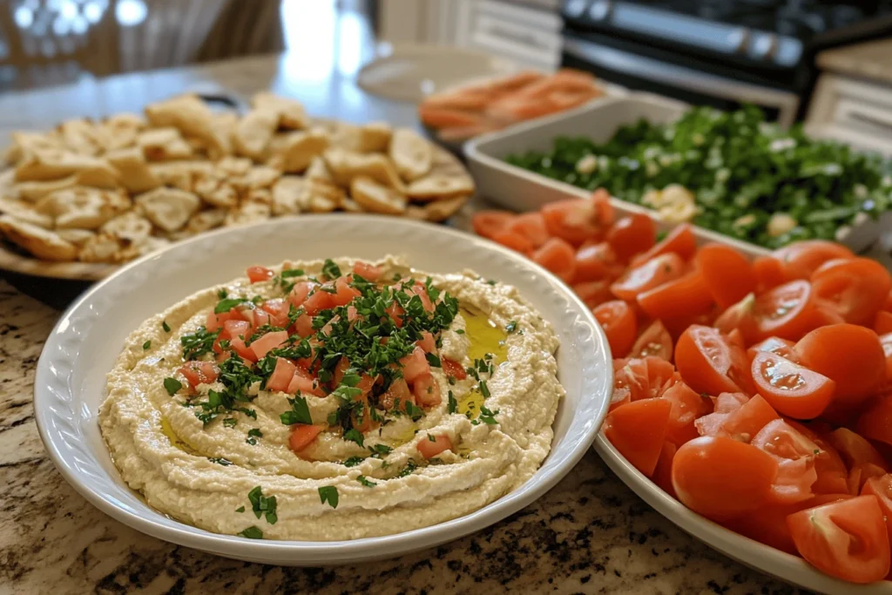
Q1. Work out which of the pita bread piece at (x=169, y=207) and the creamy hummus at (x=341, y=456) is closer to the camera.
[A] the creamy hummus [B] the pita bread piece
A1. A

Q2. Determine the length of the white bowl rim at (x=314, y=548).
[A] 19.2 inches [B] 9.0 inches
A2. B

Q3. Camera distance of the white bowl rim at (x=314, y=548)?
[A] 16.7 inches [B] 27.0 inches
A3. A

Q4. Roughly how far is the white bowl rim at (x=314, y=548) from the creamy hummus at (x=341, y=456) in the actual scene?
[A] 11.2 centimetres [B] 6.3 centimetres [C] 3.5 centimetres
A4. B

